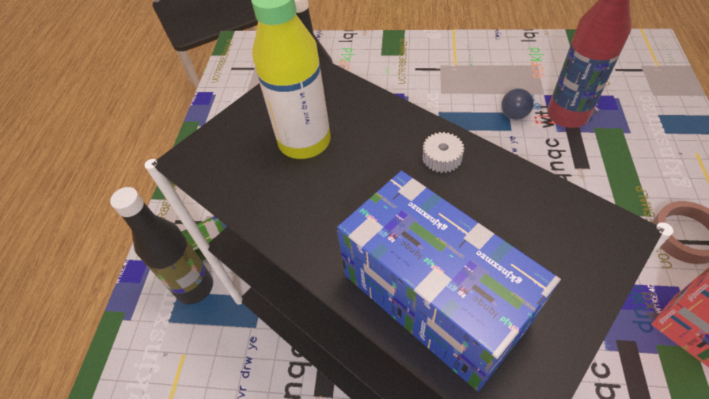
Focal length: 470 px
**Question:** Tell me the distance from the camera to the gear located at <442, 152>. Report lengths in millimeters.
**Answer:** ~407 mm.

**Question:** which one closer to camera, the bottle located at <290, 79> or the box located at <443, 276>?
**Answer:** The box.

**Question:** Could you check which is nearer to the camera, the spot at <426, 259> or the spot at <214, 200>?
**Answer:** The spot at <426, 259>.

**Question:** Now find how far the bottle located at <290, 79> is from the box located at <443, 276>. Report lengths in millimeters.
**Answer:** ~189 mm.

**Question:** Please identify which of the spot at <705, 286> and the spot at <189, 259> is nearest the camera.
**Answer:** The spot at <705, 286>.

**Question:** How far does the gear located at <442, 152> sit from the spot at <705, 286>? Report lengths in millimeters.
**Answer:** ~373 mm.

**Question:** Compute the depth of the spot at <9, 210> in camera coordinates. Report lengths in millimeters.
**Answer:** ~2046 mm.

